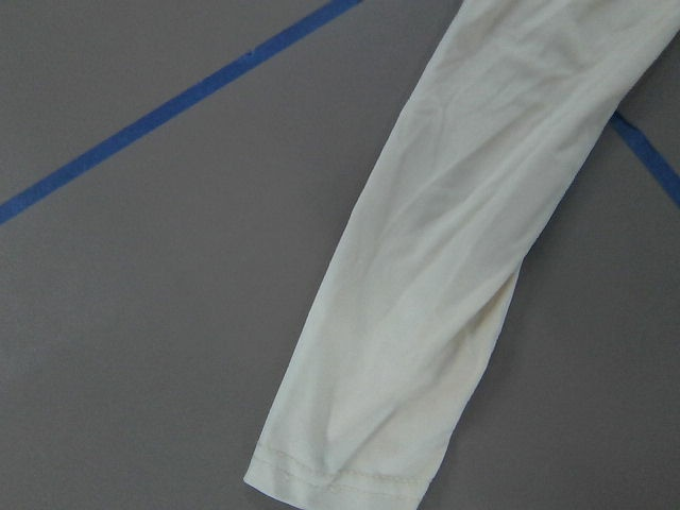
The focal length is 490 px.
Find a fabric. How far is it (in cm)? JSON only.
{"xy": [525, 79], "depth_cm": 24.9}
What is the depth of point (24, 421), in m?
0.243
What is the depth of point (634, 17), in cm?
24.8
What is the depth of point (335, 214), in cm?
24.8
